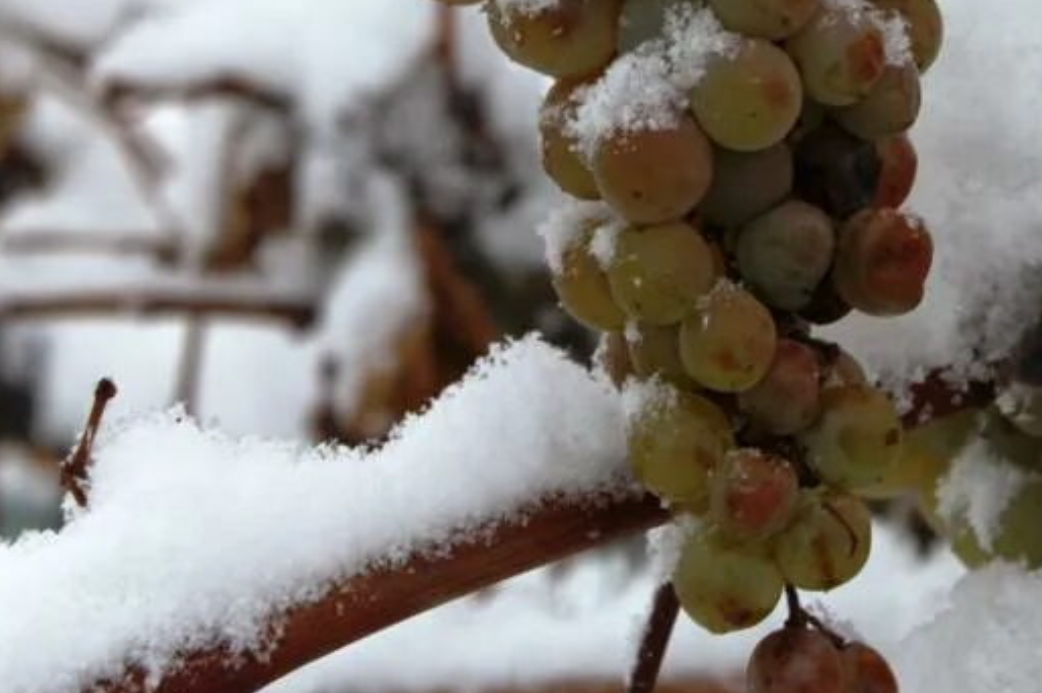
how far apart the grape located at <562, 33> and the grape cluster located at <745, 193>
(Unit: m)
About 0.030 m.

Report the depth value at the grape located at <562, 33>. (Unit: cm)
About 33.2 cm.

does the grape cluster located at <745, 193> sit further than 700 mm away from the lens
No.

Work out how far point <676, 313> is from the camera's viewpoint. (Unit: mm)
About 327 mm.

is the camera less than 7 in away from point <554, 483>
No.

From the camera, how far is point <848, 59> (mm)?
About 326 mm.

